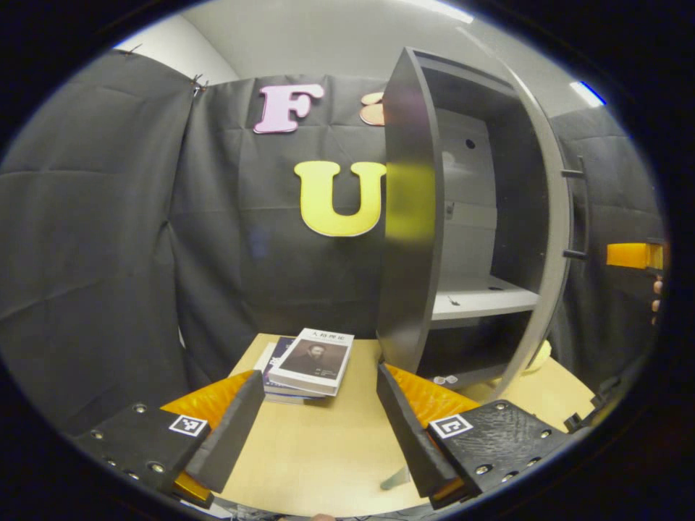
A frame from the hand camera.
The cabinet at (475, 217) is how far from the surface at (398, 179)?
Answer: roughly 32.5 centimeters
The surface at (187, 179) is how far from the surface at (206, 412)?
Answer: roughly 95.2 centimeters
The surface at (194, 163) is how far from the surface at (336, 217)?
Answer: roughly 63.3 centimeters
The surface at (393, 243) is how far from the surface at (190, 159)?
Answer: roughly 86.0 centimeters
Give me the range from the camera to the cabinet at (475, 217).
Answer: roughly 65.6 centimeters
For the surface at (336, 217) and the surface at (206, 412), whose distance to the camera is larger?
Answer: the surface at (336, 217)
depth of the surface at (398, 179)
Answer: roughly 52.4 centimeters
